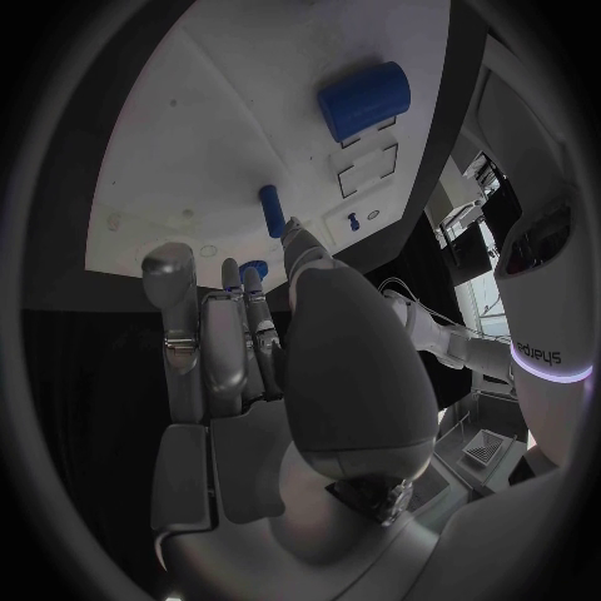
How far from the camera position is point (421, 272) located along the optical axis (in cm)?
123.7

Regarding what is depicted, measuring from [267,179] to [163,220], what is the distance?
3.69 inches

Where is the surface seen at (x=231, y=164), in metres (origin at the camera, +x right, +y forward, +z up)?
(-0.047, 0.102, 0.078)

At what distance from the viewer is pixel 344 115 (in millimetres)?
79

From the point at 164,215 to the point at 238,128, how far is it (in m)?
0.082

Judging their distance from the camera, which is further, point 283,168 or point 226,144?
point 283,168

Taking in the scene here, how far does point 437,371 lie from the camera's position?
1.127m

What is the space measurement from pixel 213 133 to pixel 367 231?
1.022ft

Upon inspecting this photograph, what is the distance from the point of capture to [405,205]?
0.274 m

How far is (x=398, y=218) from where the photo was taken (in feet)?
1.049

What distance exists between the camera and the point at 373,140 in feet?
0.381

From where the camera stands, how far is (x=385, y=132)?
0.110 meters

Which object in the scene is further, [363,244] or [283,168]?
[363,244]

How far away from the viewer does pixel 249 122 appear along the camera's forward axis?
0.081 m

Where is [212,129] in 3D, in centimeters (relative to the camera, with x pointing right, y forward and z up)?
(-5.1, 7.4, 8.2)

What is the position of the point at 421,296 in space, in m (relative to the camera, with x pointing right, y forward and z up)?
(1.082, 1.232, 0.026)

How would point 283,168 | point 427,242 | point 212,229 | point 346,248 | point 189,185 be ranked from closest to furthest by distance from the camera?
1. point 189,185
2. point 283,168
3. point 212,229
4. point 346,248
5. point 427,242

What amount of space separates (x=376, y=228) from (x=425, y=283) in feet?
4.309

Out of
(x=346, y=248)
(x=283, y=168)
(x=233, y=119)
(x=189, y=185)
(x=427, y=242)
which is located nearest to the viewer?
(x=233, y=119)

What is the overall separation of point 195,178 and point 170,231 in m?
0.055

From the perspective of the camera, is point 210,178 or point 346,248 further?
point 346,248

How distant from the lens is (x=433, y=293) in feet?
3.890

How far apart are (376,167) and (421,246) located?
1.532 m
